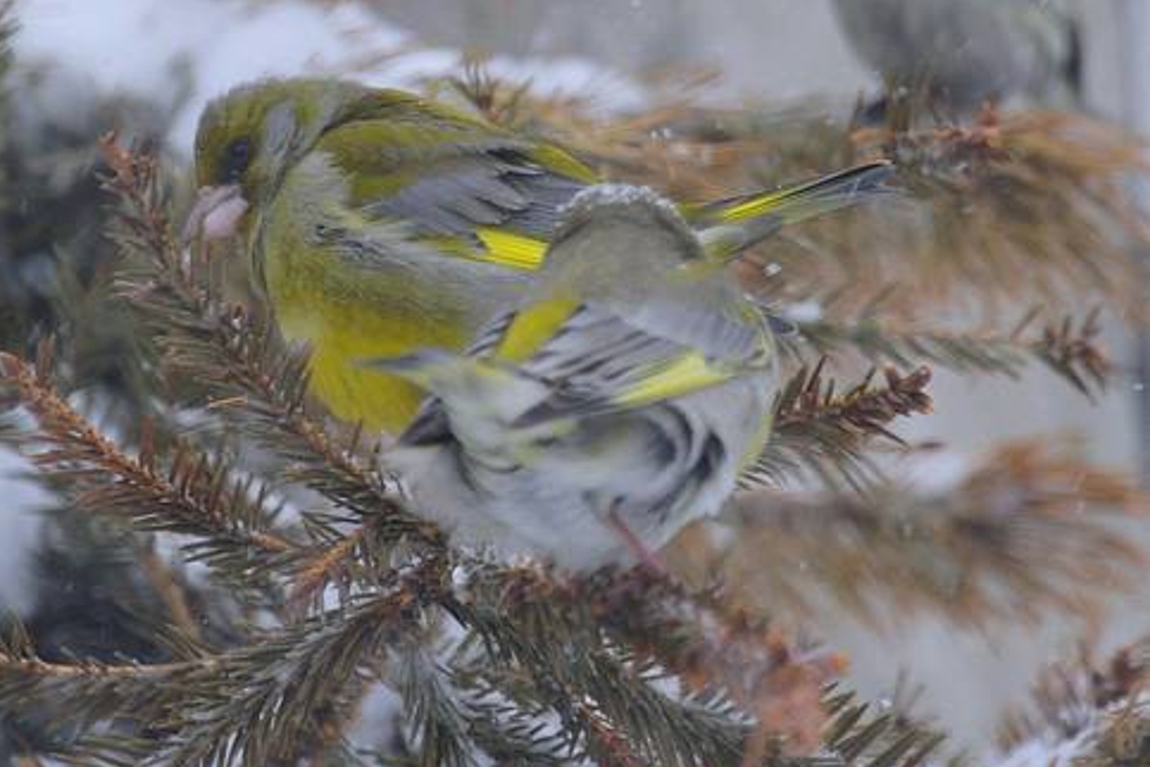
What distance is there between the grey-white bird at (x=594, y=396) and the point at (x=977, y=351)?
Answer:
25.8 cm
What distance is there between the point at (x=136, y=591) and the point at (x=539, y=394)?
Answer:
21.1 cm
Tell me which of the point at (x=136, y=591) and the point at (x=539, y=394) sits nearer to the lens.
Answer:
the point at (x=539, y=394)
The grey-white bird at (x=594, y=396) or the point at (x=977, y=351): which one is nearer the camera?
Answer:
the grey-white bird at (x=594, y=396)
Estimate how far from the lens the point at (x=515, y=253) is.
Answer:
66.8 cm
